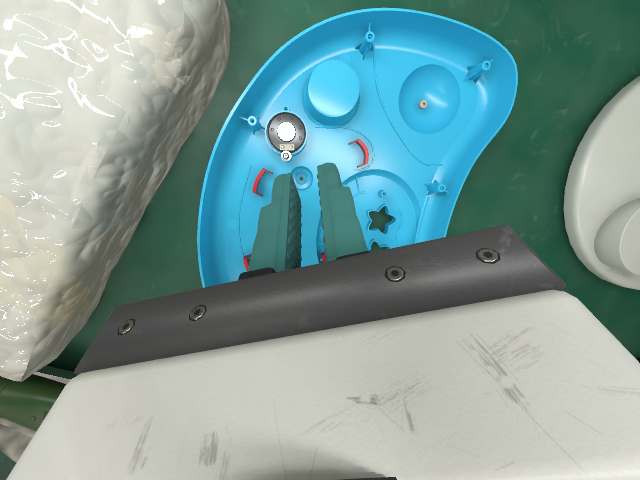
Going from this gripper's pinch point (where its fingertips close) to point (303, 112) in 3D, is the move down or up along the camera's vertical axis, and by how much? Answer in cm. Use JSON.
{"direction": "up", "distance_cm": 6.3}

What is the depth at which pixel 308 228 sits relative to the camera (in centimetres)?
21.3

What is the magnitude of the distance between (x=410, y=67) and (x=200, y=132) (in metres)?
0.169

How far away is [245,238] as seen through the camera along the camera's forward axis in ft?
0.691

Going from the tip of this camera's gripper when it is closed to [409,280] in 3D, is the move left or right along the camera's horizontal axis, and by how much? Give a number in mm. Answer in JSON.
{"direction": "right", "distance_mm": 27}

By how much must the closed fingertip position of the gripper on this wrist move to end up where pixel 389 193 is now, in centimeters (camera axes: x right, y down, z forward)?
(6.5, -0.7, 6.9)

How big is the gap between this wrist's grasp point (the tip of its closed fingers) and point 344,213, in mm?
54

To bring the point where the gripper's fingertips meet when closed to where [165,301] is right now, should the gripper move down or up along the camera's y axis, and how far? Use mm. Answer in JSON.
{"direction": "down", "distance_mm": 50}

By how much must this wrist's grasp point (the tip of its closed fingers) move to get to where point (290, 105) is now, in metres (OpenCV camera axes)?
(-0.015, -0.067, 0.042)

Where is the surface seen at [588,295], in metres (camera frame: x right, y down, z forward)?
(0.276, 0.057, 0.265)

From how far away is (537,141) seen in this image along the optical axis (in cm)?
22.6

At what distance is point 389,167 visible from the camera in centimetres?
20.6

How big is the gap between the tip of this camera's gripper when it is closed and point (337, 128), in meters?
0.074

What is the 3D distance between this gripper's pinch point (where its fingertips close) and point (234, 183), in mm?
80

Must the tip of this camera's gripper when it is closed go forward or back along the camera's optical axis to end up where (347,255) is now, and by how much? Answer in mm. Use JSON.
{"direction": "back", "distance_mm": 65}

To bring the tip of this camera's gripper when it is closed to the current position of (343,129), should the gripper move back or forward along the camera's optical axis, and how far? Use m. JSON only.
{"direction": "forward", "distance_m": 0.049}

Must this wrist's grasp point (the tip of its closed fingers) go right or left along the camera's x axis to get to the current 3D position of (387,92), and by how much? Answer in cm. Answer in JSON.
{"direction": "right", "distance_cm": 5.7}

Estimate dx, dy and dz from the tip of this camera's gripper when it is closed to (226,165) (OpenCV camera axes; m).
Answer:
(-0.064, -0.024, 0.046)

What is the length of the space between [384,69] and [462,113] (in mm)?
70

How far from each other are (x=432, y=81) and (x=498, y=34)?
66 mm
